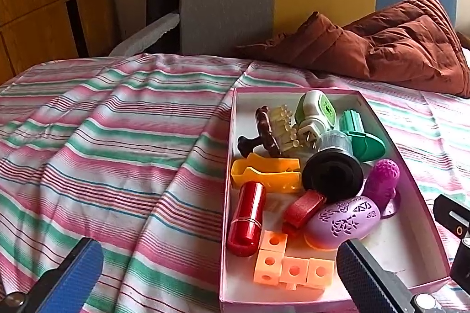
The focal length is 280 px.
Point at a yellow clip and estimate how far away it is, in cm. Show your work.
Location: (278, 175)
Endpoints: (231, 169), (300, 177)
Span in pixels = sqrt((300 - 231)^2 + (177 - 169)^2) = 69 px
Physical span ≈ 6.8 cm
Depth = focal length * physical span / span in pixels = 280 * 6.8 / 69 = 27.6 cm
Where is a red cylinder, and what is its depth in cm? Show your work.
Location: (245, 228)
Endpoints: (233, 216), (262, 221)
Span in pixels = sqrt((262 - 233)^2 + (221 - 216)^2) = 29 px
Physical span ≈ 2.4 cm
Depth = focal length * physical span / span in pixels = 280 * 2.4 / 29 = 23.2 cm
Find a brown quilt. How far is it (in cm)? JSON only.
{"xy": [408, 45], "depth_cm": 44.6}
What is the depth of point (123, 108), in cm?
43.6
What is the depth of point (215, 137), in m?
0.353
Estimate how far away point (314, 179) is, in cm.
24.7
